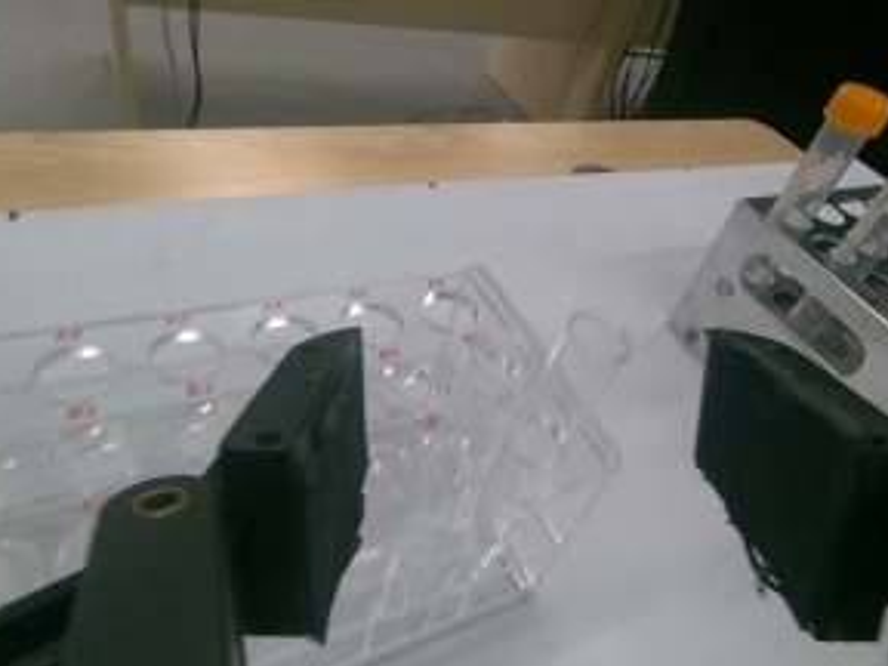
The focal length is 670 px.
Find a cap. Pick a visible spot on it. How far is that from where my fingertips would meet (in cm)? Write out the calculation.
Where the fingertips would meet: at (524, 382), depth ≈ 11.2 cm
Cap: at (858, 109), depth ≈ 24.1 cm
Ahead = object depth - fingertip depth = 24.1 - 11.2 = 12.9 cm
Right of the fingertips ≈ 13.3 cm
Down from the fingertips ≈ -9.6 cm
Distance = sqrt(ahead^2 + right^2 + down^2) = sqrt(12.9^2 + 13.3^2 + (-9.6)^2) = 20.9 cm
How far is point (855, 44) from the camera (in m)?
1.12
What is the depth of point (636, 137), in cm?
53.4
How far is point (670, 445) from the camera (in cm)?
27.7
